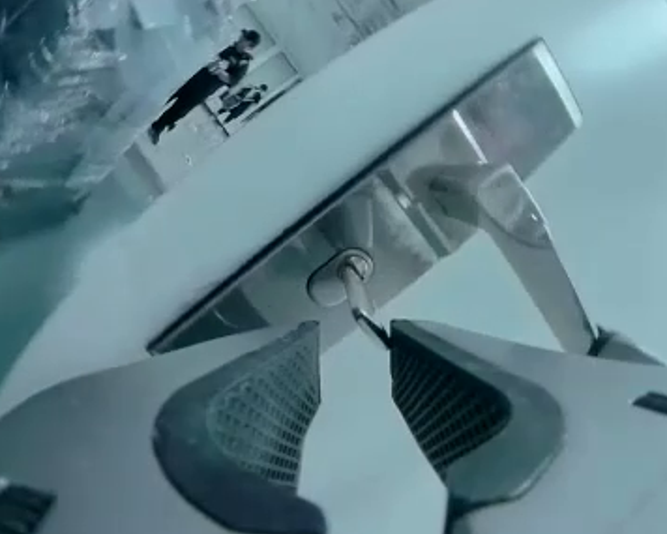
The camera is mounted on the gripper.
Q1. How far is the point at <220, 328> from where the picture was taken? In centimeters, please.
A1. 17.0 cm.

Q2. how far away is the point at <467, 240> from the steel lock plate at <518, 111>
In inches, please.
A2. 3.7 in.

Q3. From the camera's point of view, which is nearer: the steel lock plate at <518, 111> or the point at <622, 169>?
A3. The steel lock plate at <518, 111>.

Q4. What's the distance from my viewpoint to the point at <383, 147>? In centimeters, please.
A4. 14.6 cm.

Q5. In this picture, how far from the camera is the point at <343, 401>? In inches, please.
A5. 8.4 in.

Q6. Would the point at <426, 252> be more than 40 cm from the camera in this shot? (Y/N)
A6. N.

